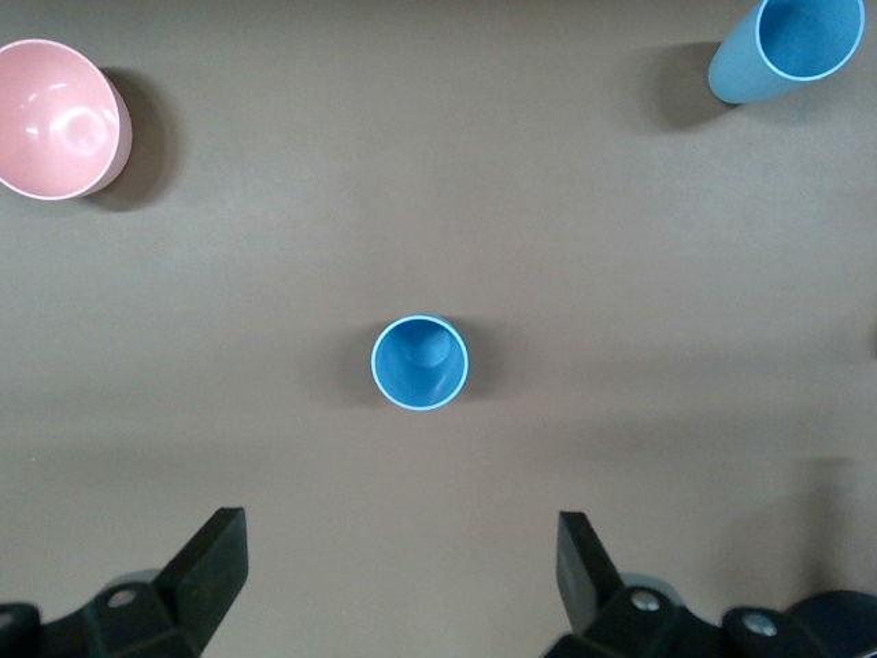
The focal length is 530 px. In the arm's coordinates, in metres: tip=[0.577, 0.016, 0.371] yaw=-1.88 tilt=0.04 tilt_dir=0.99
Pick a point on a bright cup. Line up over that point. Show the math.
Bright cup: at (421, 363)
Going straight down, the gripper lands at: (442, 351)
Error right in the image ≈ -0.021 m
Error up in the image ≈ -0.013 m
Image right, in the arm's axes = (cos(yaw), sin(yaw)) = (cos(-1.88), sin(-1.88)) = (-0.304, -0.953)
Image up, in the arm's axes = (-sin(yaw), cos(yaw)) = (0.953, -0.304)
Move = error right * image right + error up * image up = -0.021 * (-0.304, -0.953) + (-0.013) * (0.953, -0.304) = (-0.006, 0.024) m
Goal = tip + move = (0.577, 0.016) + (-0.006, 0.024) = (0.571, 0.040) m
Distance to move = sqrt((-0.006)^2 + 0.024^2) = 0.025 m
Lined up already (within 0.02 m)? 0.025 >= 0.02, so no
